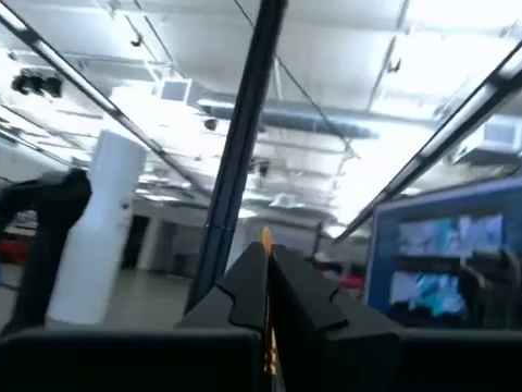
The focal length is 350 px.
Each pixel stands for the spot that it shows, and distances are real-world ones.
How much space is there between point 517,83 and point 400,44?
46.74 inches

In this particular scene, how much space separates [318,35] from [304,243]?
304.1 cm

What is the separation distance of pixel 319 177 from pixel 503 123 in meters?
2.424

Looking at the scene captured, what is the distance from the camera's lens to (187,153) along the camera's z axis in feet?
15.708

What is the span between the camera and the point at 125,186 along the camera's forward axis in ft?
13.229

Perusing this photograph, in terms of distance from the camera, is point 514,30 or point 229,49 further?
point 229,49

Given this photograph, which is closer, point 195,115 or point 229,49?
point 229,49

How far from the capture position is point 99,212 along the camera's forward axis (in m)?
3.830

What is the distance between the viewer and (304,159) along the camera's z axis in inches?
200.48

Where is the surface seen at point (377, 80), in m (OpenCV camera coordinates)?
(1.040, -1.039, 3.290)

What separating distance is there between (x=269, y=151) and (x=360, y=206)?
4.991 feet

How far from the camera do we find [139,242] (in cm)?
503.8

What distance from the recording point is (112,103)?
125.38 inches

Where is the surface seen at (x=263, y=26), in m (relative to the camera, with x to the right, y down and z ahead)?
(0.003, -0.256, 0.537)

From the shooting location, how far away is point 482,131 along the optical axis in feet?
10.603

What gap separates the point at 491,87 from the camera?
6.428ft

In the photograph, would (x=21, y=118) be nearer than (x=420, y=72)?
No

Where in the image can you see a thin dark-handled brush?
(266,242)
